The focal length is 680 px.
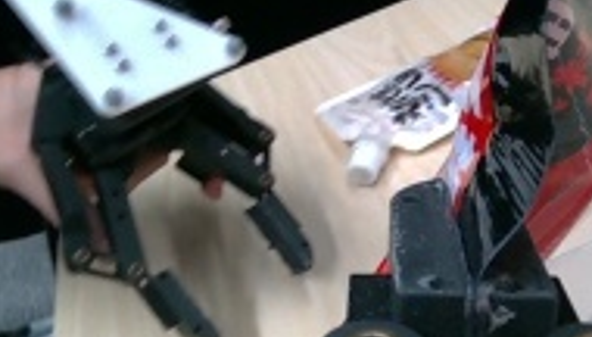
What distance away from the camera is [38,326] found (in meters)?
1.356

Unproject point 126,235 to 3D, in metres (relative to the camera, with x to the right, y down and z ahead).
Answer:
(-0.070, 0.028, 0.295)

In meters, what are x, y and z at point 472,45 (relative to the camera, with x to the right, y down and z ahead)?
(0.113, -0.079, 0.425)

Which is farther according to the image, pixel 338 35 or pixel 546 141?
pixel 338 35

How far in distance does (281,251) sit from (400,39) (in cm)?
23.1

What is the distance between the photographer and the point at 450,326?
0.251 ft

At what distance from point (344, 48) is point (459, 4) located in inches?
3.74

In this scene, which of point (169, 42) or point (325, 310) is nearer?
point (169, 42)

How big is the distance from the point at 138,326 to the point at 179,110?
117mm

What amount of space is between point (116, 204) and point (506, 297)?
0.802 ft

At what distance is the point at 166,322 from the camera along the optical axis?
294mm

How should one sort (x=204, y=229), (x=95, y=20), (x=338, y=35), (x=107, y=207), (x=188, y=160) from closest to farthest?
(x=95, y=20) < (x=107, y=207) < (x=188, y=160) < (x=204, y=229) < (x=338, y=35)

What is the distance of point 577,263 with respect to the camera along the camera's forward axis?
214 mm

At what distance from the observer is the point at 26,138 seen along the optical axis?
31.6cm

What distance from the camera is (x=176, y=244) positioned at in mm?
397

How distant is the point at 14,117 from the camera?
31.7 centimetres

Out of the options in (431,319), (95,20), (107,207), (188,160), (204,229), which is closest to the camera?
(431,319)

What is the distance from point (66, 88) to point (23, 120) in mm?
38

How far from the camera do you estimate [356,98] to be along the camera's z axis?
44.1 cm

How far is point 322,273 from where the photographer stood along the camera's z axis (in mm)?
339

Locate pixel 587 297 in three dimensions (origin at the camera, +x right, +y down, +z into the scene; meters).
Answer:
(0.099, 0.044, 0.220)

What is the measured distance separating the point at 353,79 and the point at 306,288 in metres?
0.188

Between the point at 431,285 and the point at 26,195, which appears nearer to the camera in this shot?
the point at 431,285
